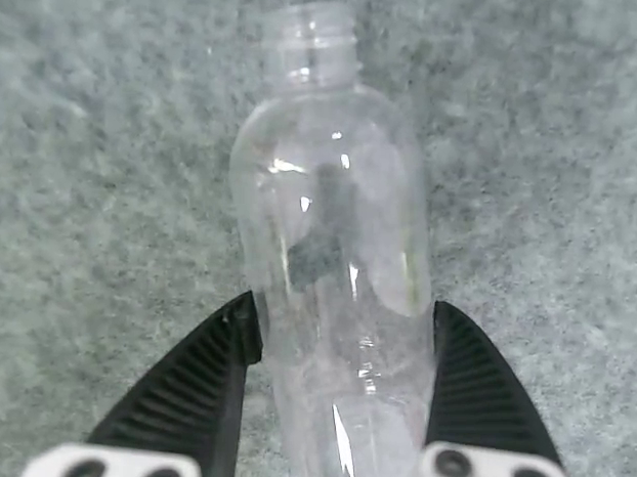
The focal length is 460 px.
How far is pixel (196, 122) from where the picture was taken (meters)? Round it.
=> 0.12 m.
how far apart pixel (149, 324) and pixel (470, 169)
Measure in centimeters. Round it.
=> 10 cm.
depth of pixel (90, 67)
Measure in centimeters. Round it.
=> 11 cm.
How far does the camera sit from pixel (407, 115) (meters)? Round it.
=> 0.12 m.
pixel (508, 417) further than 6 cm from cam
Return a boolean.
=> True
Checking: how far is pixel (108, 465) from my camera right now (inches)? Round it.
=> 3 in.
